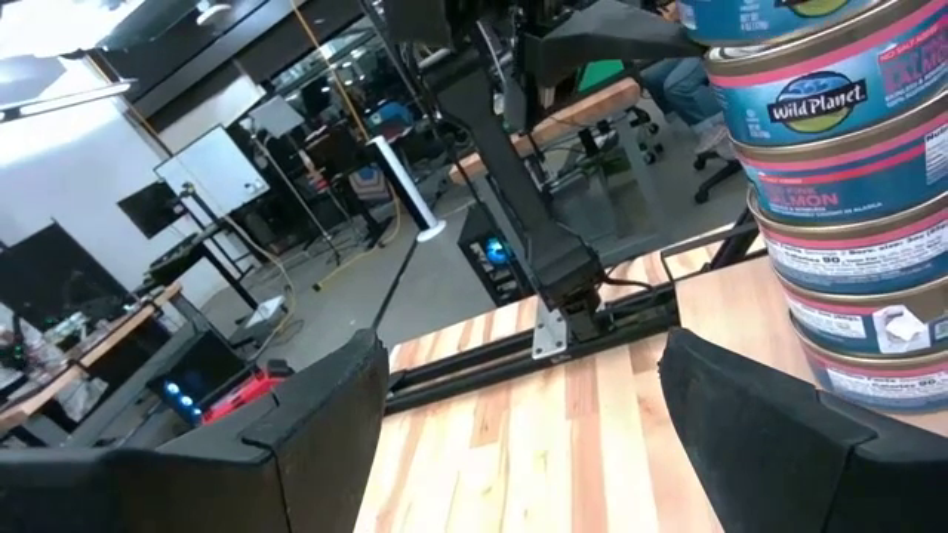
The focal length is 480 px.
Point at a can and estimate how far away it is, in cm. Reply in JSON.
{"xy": [805, 89], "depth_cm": 18.0}
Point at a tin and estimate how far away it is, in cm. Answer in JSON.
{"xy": [880, 256], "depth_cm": 20.4}
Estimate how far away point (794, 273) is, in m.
0.24
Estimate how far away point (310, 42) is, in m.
4.88
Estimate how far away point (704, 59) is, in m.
0.21
